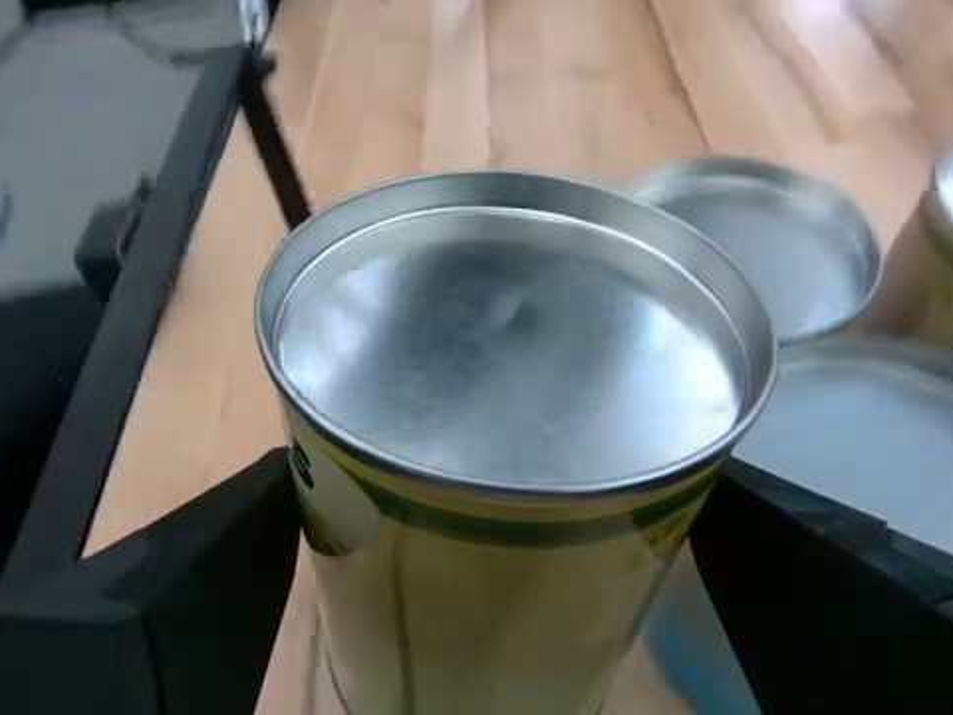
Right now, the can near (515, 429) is 3.2cm from the gripper tips.
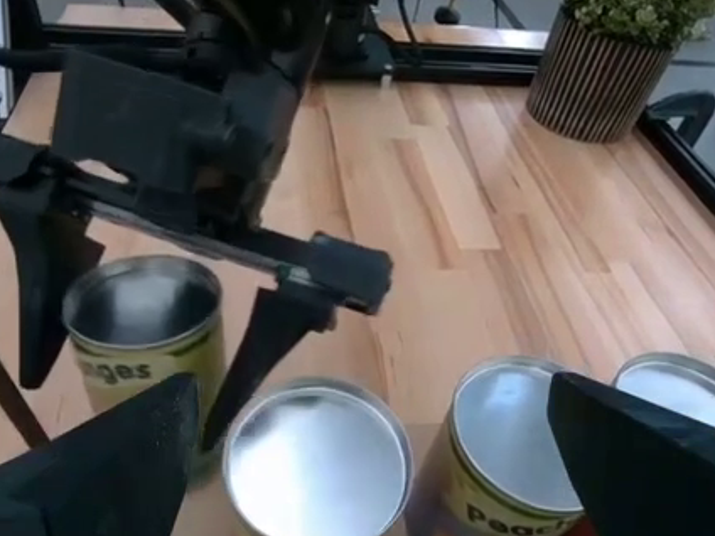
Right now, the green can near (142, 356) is 14.0cm from the gripper tips.
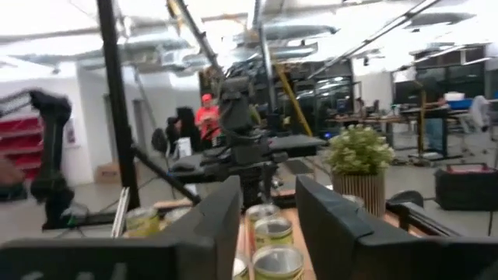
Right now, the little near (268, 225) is 34.5cm from the gripper tips.
